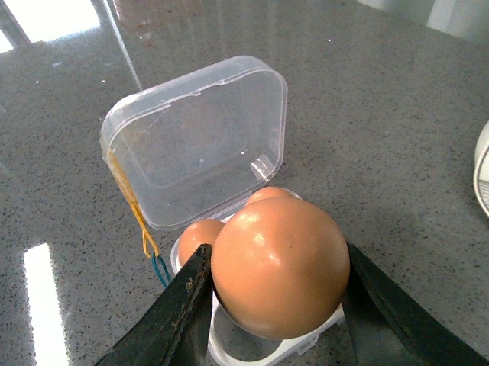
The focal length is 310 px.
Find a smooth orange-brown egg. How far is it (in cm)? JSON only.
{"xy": [280, 259], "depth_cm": 7.6}
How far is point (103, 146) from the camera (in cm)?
13.9
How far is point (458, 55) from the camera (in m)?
0.39
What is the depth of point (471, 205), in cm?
24.2
